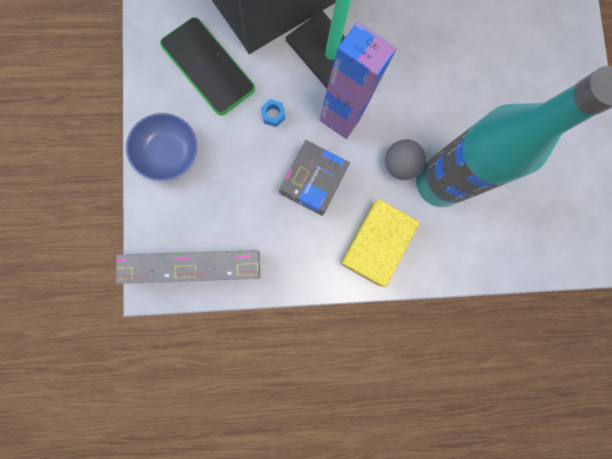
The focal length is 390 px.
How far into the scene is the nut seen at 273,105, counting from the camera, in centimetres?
56.7

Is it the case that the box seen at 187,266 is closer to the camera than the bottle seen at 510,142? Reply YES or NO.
NO.

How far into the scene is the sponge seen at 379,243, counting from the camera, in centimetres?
53.4

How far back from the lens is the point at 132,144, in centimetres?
54.1

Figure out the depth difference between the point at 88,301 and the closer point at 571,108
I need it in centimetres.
103.5

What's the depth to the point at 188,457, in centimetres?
130.5

